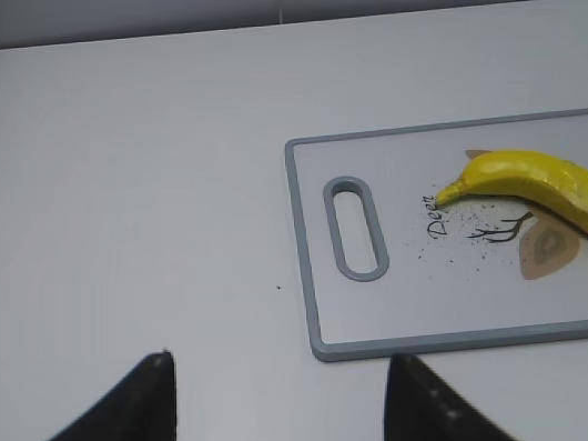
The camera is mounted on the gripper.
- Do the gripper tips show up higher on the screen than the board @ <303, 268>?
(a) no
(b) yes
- a
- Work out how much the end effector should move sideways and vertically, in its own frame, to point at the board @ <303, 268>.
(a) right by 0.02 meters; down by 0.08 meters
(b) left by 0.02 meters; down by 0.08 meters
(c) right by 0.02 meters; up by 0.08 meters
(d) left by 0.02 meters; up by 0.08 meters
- a
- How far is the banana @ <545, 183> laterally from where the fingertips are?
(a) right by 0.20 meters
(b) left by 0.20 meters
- a
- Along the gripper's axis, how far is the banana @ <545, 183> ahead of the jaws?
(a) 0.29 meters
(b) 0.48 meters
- a
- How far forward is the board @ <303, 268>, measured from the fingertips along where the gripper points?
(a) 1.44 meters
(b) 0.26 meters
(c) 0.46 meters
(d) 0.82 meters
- b
